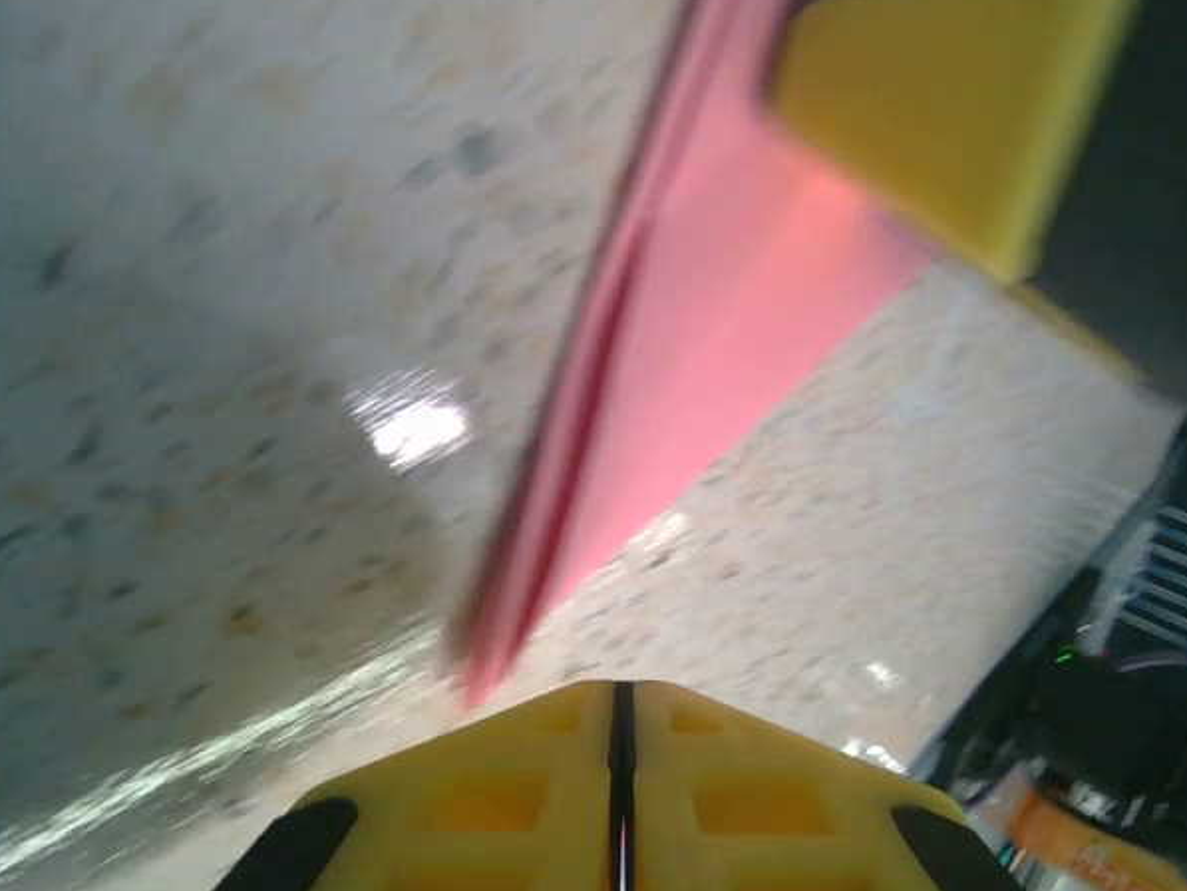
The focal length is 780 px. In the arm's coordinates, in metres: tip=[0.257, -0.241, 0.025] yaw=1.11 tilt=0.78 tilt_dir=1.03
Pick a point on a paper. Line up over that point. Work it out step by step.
Paper: pixel (712, 335)
Spot straight below the gripper: (513, 625)
Error right in the picture ≈ 0.039 m
Error up in the picture ≈ 0.031 m
Picture right, in the arm's axes = (cos(yaw), sin(yaw)) = (cos(1.11), sin(1.11)) = (0.445, 0.896)
Picture up, in the arm's axes = (-sin(yaw), cos(yaw)) = (-0.896, 0.445)
Move = error right × picture right + error up × picture up = 0.039 × (0.445, 0.896) + 0.031 × (-0.896, 0.445) = (-0.010, 0.049) m
Target = tip + move = (0.257, -0.241) + (-0.010, 0.049) = (0.247, -0.192) m
Distance to move = √((-0.010)² + 0.049²) = 0.050 m
Lined up already (within 0.02 m)? 0.050 ≥ 0.02, so no
